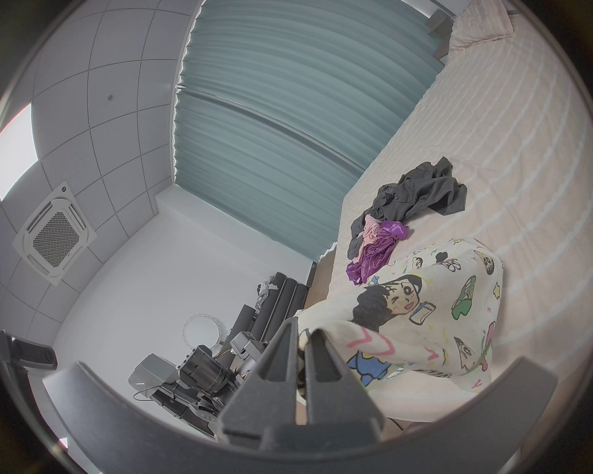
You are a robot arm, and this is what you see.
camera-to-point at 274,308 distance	194 cm.
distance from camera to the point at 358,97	106 cm.
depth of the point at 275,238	254 cm.
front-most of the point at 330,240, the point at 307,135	The point at 307,135.
